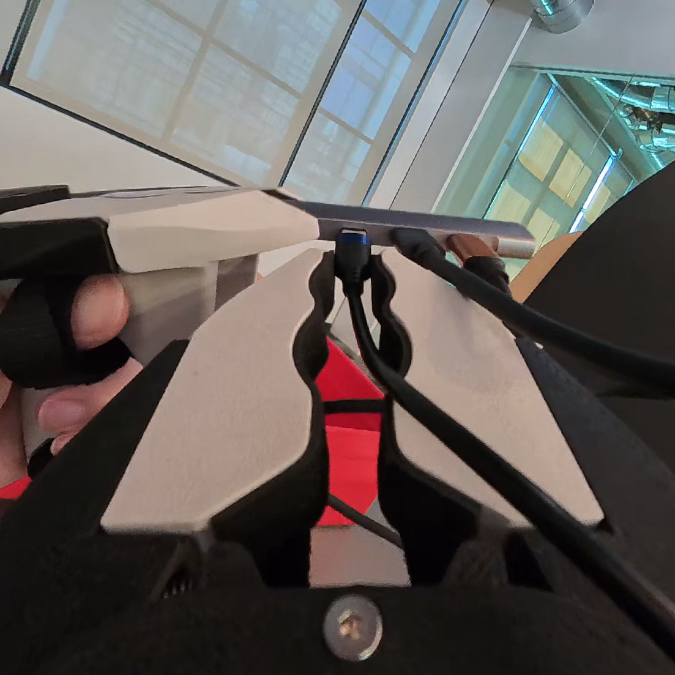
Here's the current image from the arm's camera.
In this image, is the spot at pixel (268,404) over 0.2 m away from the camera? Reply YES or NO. NO
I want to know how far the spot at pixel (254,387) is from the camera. Estimated at 0.087 m.
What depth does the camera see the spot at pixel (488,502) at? Somewhere near 0.068 m.
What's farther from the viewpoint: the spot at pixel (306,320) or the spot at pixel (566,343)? The spot at pixel (306,320) is more distant.
